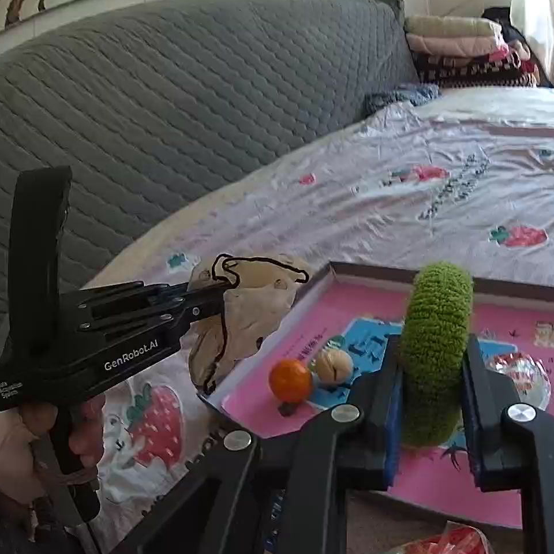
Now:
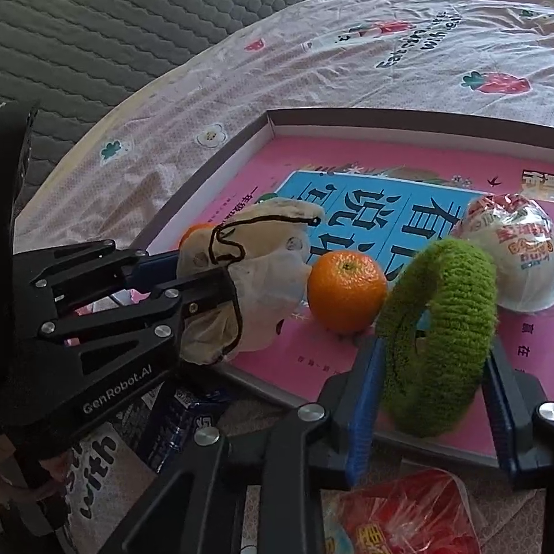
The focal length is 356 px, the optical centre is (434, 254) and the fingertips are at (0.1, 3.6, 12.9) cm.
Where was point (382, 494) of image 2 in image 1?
[435, 541]
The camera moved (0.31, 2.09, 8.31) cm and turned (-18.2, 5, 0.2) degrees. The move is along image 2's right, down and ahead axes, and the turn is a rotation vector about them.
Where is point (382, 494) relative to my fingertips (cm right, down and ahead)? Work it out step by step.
Match in image 1: (435, 541)
Lens distortion: too large to triangulate
Depth ≈ 9.2 cm
Right of the camera ≈ -1.6 cm
Down from the camera ≈ 7.5 cm
From the fingertips = (right, down, depth) − fingertips = (-1.6, 7.5, 9.2) − (0.1, 3.6, 12.9) = (-1.7, 3.9, -3.7) cm
Between the fingers? no
